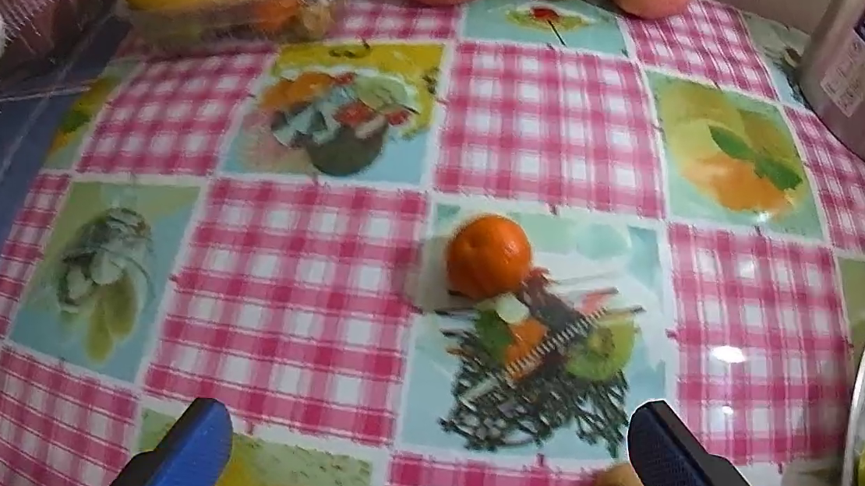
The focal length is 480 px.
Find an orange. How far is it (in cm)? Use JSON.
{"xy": [488, 255], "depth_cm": 19.4}
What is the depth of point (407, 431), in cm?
19.1
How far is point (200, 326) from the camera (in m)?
0.21
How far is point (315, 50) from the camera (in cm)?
30.0
